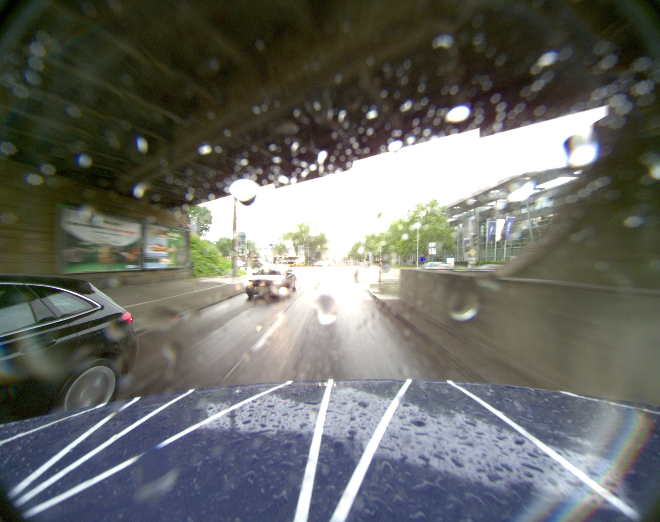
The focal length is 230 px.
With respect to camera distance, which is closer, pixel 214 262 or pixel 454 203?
pixel 214 262

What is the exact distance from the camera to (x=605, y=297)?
14.4 ft

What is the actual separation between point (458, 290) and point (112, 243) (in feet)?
47.8

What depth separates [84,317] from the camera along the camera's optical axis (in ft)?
7.80

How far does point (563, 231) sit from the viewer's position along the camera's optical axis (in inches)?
180

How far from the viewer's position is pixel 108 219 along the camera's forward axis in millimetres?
10838

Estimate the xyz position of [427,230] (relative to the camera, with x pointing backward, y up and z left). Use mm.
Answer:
(-52684, 7543, -21805)

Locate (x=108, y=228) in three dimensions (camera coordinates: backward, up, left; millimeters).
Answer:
(-10861, 1631, 10449)

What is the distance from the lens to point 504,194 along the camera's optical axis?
5403cm

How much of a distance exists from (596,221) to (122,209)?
56.6 ft

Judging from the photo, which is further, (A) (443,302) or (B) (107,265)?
(B) (107,265)

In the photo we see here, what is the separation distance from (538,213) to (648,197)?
60662 millimetres

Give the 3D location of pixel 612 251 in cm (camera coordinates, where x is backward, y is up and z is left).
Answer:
(-439, 23, -532)

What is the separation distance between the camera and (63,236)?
9.04 m

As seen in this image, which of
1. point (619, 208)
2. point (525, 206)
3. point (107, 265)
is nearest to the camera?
point (619, 208)

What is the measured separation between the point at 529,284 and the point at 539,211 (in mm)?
62283

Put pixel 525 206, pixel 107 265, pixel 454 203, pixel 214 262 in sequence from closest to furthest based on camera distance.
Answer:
pixel 107 265, pixel 214 262, pixel 525 206, pixel 454 203

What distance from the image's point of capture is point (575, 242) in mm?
4369

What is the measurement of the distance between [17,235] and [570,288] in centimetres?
1550

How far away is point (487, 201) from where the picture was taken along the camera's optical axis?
60439 millimetres

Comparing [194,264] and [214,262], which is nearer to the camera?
[194,264]

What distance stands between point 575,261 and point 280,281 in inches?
346

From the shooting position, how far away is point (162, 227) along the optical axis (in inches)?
533
